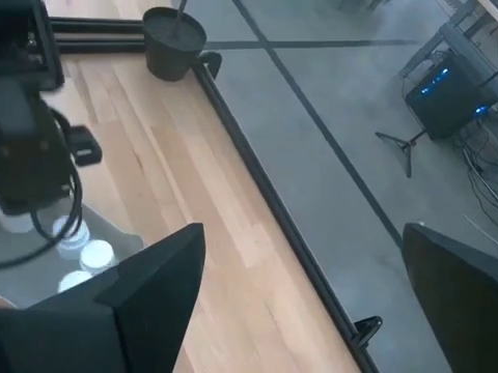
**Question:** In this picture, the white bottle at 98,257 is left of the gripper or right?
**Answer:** Left.

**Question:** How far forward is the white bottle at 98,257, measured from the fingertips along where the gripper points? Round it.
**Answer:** It's 0.26 metres.

